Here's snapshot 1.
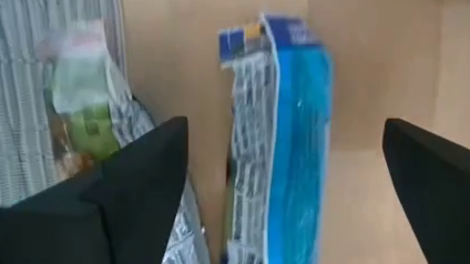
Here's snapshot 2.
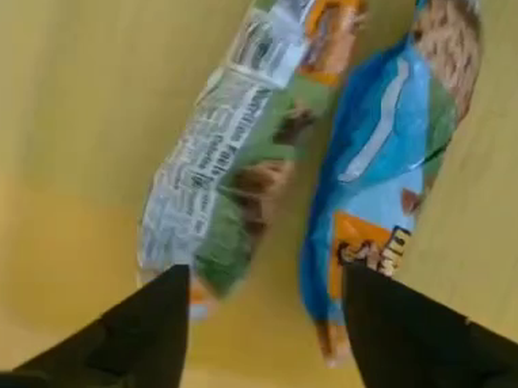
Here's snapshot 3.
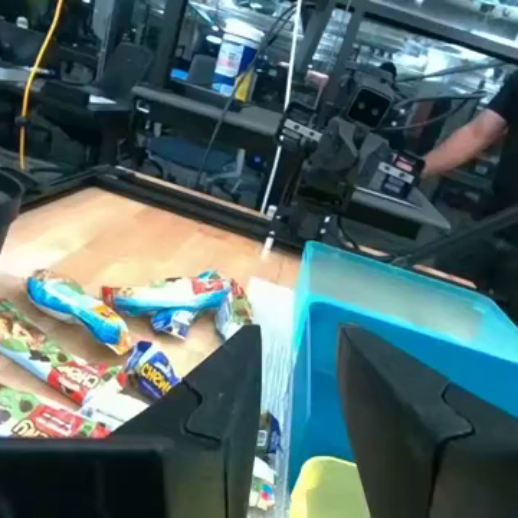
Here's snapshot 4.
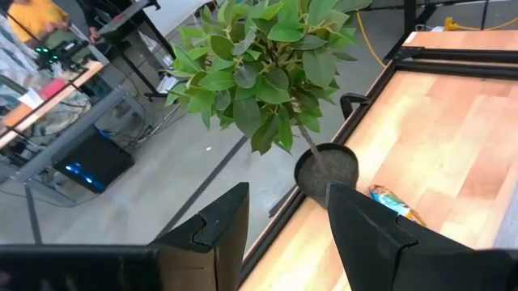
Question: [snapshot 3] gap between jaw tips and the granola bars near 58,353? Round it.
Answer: 31 centimetres

